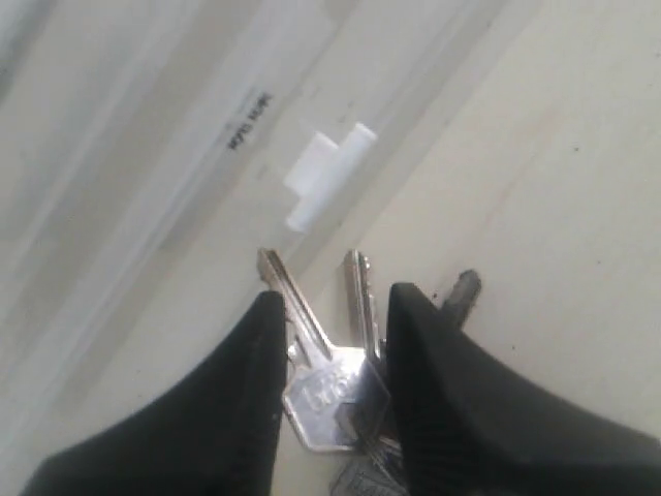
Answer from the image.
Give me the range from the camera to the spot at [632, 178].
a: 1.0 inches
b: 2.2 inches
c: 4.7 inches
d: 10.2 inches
c

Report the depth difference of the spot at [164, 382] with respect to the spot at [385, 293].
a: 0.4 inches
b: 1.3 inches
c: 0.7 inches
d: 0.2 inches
b

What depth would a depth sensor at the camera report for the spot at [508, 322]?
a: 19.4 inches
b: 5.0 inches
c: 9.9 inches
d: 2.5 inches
b

